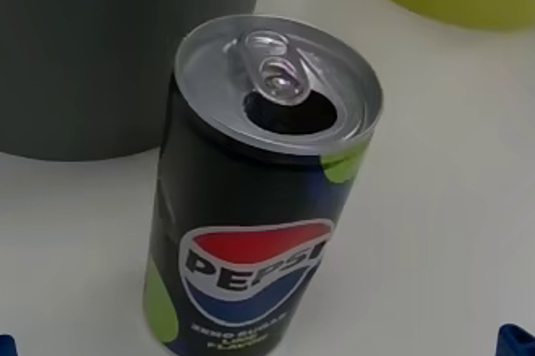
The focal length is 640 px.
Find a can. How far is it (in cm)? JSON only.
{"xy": [258, 151], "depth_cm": 14.1}
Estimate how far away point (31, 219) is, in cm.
24.0
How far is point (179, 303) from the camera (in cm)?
18.9
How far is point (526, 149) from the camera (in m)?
0.328
